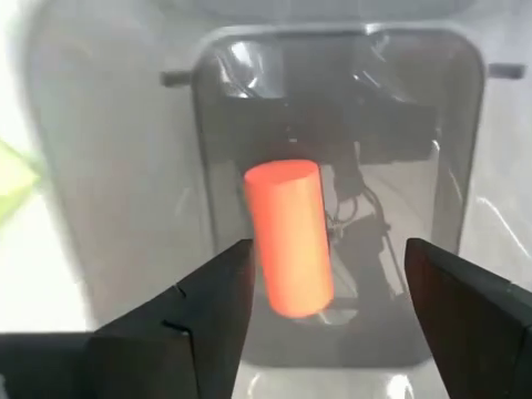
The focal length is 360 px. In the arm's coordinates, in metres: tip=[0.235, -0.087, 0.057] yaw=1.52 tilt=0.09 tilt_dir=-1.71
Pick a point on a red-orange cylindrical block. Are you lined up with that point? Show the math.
Red-orange cylindrical block: pixel (298, 269)
Spot straight below the gripper: (339, 189)
Error right in the picture ~ -0.014 m
Error up in the picture ~ -0.017 m
Picture right, in the arm's axes = (cos(yaw), sin(yaw)) = (cos(1.52), sin(1.52)) = (0.051, 0.999)
Picture up, in the arm's axes = (-sin(yaw), cos(yaw)) = (-0.999, 0.051)
Move = error right * picture right + error up * picture up = -0.014 * (0.051, 0.999) + (-0.017) * (-0.999, 0.051) = (0.016, -0.015) m
New position = tip + move = (0.235, -0.087) + (0.016, -0.015) = (0.251, -0.102) m
Distance to move = sqrt(0.016**2 + (-0.015)**2) = 0.022 m
Lined up (within 0.02 m)? 0.022 >= 0.02, so no
